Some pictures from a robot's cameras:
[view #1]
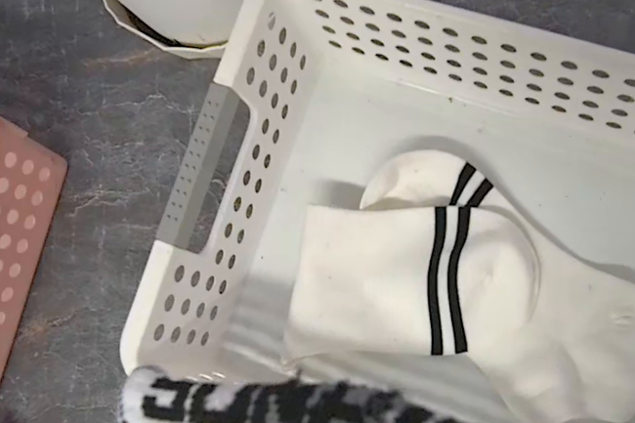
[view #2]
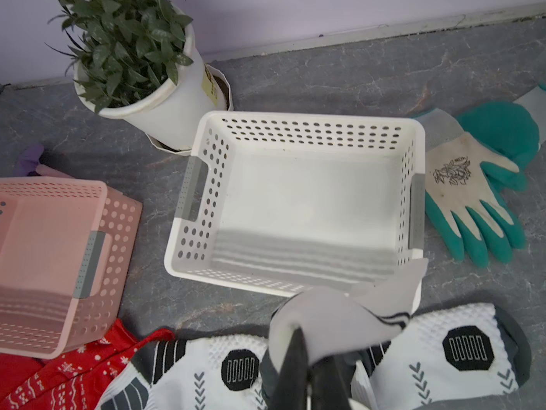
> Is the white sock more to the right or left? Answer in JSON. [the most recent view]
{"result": "right"}
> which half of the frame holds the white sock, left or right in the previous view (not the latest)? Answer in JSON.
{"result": "right"}
